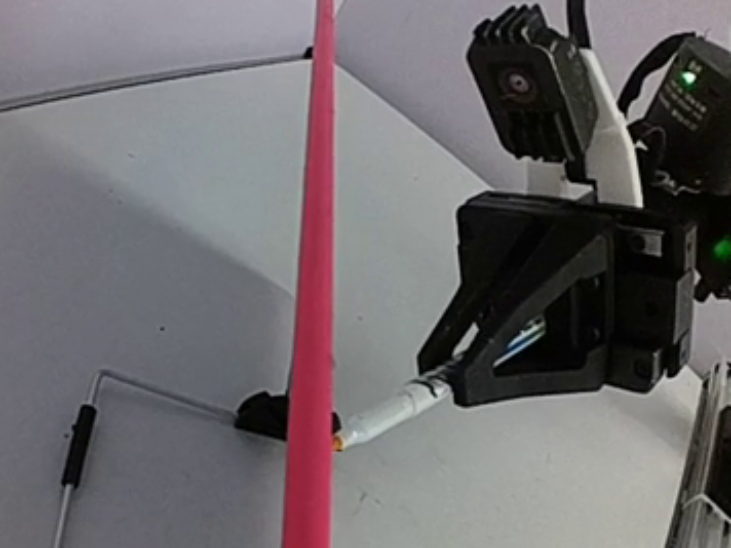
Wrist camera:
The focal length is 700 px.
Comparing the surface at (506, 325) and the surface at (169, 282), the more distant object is the surface at (169, 282).
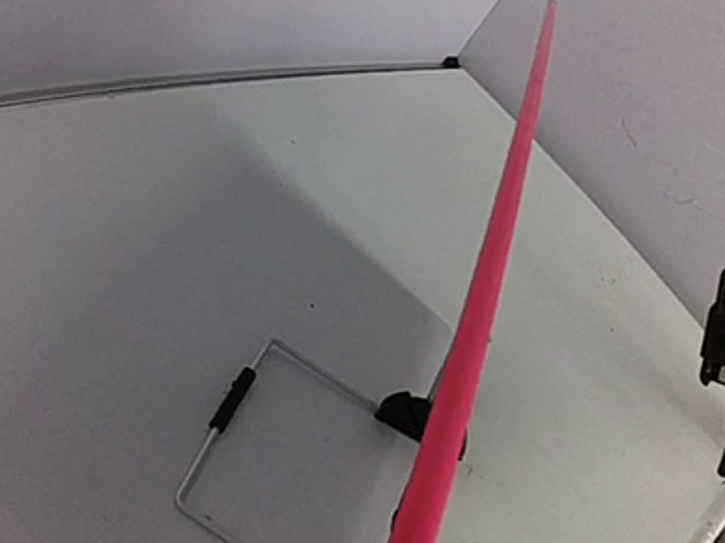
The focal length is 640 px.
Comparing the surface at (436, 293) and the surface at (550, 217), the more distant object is the surface at (550, 217).
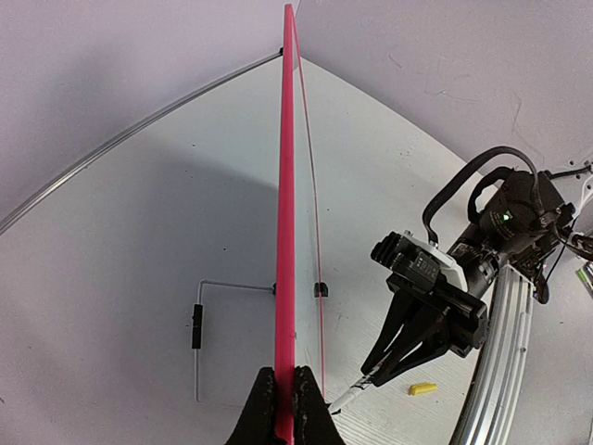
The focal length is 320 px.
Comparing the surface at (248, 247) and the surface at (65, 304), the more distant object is the surface at (248, 247).
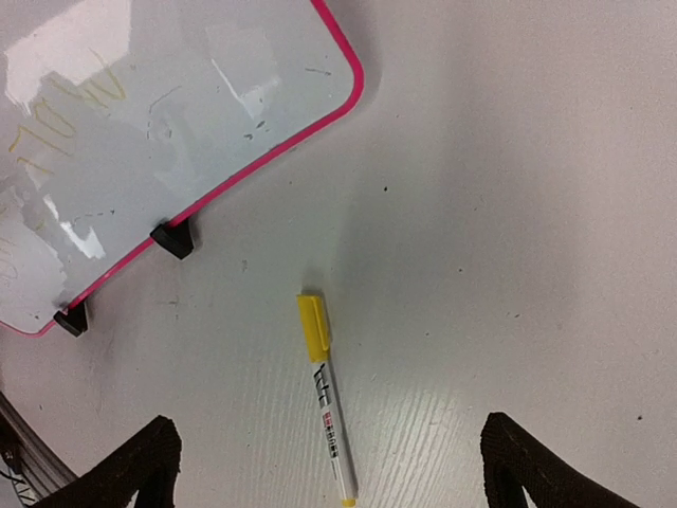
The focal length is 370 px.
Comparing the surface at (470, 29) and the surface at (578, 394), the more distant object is the surface at (470, 29).
